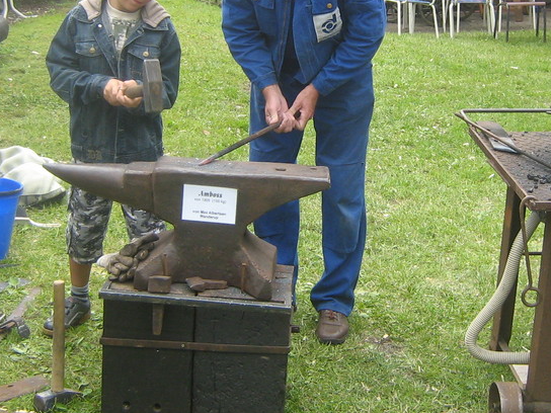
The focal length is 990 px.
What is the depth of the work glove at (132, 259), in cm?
353.1
